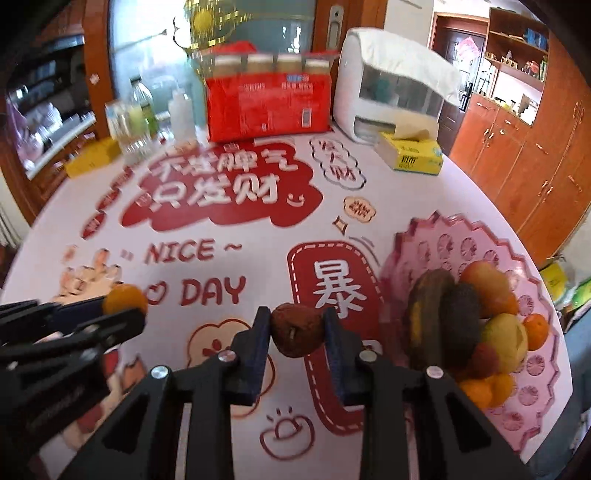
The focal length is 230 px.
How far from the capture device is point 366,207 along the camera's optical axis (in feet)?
1.057

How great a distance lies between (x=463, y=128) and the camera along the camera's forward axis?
1398mm

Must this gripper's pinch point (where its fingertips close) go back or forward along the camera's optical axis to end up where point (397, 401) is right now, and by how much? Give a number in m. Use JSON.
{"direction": "back", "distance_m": 0.077}

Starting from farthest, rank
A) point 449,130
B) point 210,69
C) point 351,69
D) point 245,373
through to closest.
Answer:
point 449,130 > point 351,69 > point 210,69 > point 245,373

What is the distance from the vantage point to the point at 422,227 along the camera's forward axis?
206 mm

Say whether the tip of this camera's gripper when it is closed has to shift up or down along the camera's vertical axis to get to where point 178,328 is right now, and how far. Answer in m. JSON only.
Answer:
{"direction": "down", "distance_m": 0.035}

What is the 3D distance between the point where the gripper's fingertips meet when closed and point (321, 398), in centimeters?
9.3

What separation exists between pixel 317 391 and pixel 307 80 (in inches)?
21.07

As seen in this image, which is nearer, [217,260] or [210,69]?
[217,260]

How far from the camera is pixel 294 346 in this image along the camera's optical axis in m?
0.108

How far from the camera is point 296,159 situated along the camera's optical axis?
0.400 m

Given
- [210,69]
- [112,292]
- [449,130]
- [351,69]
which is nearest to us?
[112,292]

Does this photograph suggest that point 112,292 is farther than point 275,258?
No

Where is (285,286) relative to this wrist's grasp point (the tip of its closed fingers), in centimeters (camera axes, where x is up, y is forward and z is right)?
(0.4, 10.0, -1.2)

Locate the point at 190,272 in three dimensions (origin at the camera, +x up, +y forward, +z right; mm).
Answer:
(-20, 230, -117)

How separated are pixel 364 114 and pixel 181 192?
1.320ft

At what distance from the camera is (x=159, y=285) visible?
0.215 meters

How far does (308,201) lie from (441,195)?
286 mm

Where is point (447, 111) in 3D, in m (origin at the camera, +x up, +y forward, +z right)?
(1.818, 1.954, 1.917)

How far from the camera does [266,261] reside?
0.247m

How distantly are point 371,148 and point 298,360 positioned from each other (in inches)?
19.04

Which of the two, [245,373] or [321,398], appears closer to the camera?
[245,373]

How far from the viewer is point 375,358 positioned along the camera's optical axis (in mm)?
74

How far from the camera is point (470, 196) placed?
1.294 feet

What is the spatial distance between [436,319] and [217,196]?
31.3 centimetres

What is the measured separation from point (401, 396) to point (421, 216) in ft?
1.108

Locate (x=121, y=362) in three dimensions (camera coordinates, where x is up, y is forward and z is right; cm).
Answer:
(-10.8, 15.5, -17.3)
